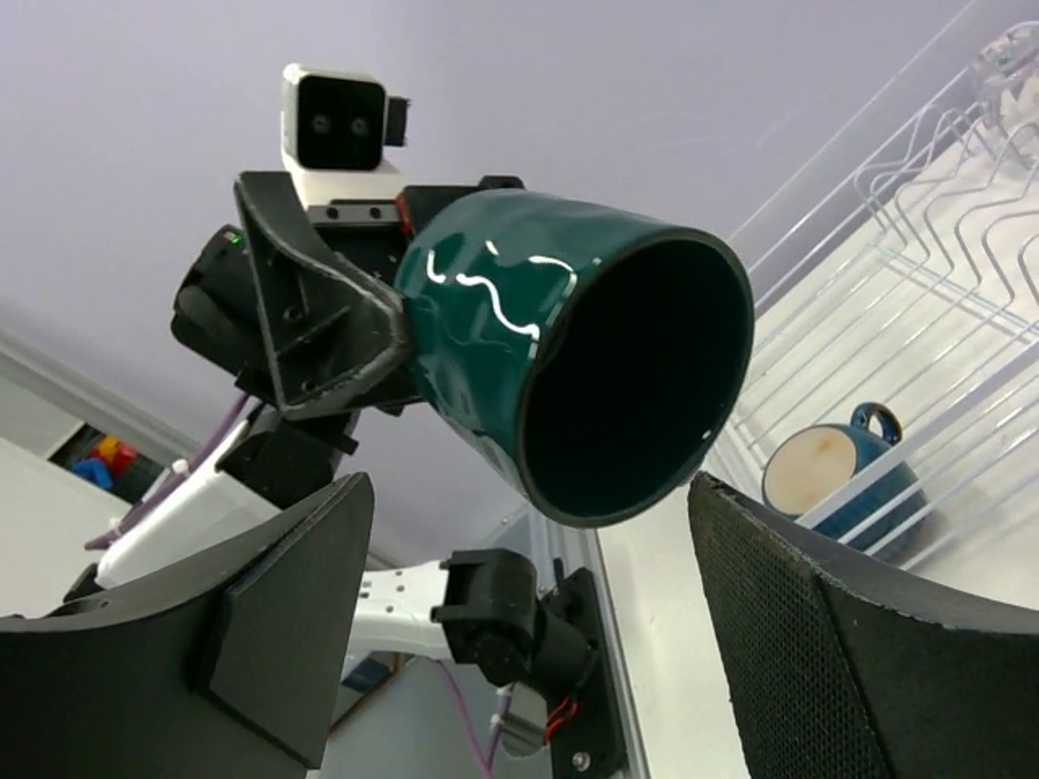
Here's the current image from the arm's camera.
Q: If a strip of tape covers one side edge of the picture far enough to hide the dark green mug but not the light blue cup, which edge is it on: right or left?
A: Left
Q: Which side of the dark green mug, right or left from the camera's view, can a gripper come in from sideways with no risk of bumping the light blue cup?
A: Left
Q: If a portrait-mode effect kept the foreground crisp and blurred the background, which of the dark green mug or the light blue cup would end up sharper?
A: The dark green mug
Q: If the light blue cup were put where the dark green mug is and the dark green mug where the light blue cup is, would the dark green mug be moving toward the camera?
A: No
